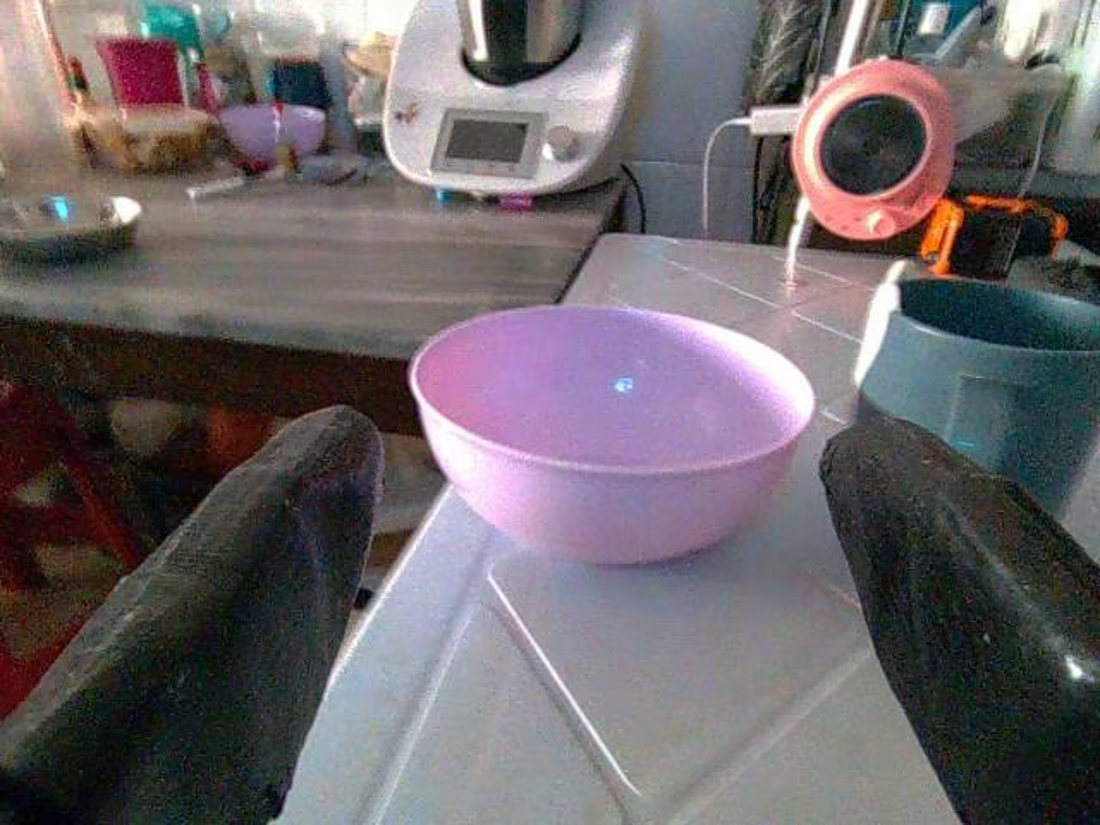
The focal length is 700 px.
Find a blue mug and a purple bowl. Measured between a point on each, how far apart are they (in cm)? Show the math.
Blue mug: at (982, 387), depth ~ 20.5 cm
Purple bowl: at (609, 423), depth ~ 29.3 cm
Difference in the image plane ~ 10.4 cm
Depth difference = 29.3 - 20.5 = 8.8 cm
Distance = sqrt(difference in the image plane**2 + depth difference**2) = sqrt(10.4**2 + 8.8**2) = 13.6 cm
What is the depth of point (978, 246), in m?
0.578
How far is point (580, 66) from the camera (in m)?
0.780
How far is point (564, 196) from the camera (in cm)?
82.1
